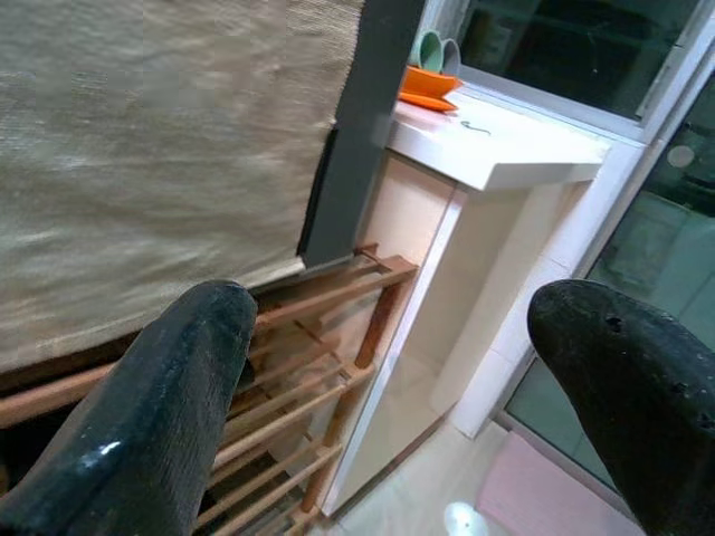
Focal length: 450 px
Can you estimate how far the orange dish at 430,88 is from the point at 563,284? 80.9 centimetres
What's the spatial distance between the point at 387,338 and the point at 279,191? 36.7 centimetres
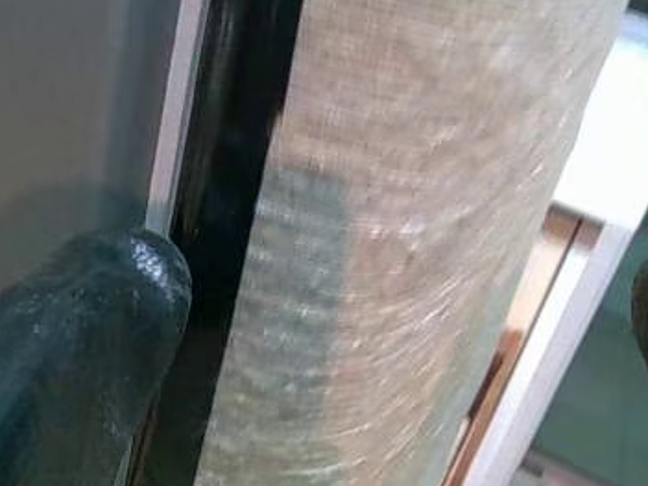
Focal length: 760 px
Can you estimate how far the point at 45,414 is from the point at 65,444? 0.7 centimetres
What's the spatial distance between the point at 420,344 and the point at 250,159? 5.0 centimetres
